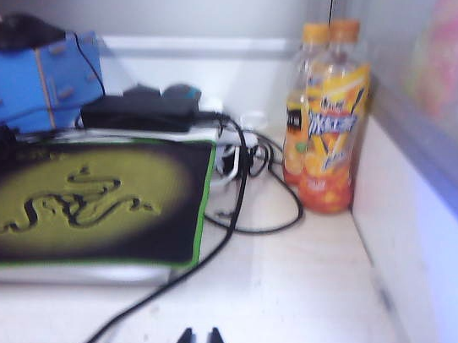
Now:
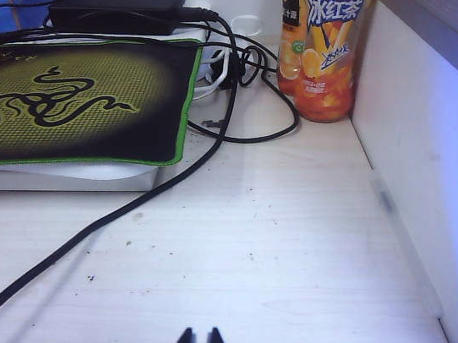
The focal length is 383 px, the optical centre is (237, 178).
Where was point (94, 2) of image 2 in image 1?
[120, 107]
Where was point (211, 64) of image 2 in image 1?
[223, 158]
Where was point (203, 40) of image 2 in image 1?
[216, 139]
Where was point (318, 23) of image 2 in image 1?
[317, 134]
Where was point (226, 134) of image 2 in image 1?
[236, 226]
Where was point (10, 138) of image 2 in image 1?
[47, 239]
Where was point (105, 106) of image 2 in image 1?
[131, 208]
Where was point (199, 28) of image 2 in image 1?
[212, 127]
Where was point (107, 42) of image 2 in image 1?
[131, 142]
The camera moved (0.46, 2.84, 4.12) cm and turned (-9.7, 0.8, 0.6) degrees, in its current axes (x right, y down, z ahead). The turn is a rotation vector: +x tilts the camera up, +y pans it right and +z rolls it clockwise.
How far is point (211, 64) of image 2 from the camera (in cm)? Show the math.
Match in image 1: (223, 158)
Lens distortion: small
With the camera's turn undone = (223, 158) rotated by (9.7, -0.8, -0.6) degrees = (217, 92)
Shift in y = 92 - 64 = 28 px
Pixels from centre = 92 - 178 = -86 px
Depth = (focal length * move down - pixels from centre * move ahead) / shift = (383 * 2.84 - (-86) * 4.12) / 28 = (1087.72 - (-354.32)) / 28 = 1442.04 / 28 = 51.5 cm
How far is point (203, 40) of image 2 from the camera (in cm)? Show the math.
Match in image 1: (216, 139)
Lens distortion: small
With the camera's turn undone = (216, 139) rotated by (9.7, -0.8, -0.6) degrees = (209, 72)
Shift in y = 72 - 40 = 32 px
Pixels from centre = 72 - 178 = -106 px
Depth = (focal length * move down - pixels from centre * move ahead) / shift = (383 * 2.84 - (-106) * 4.12) / 32 = (1087.72 - (-436.72)) / 32 = 1524.44 / 32 = 47.6 cm
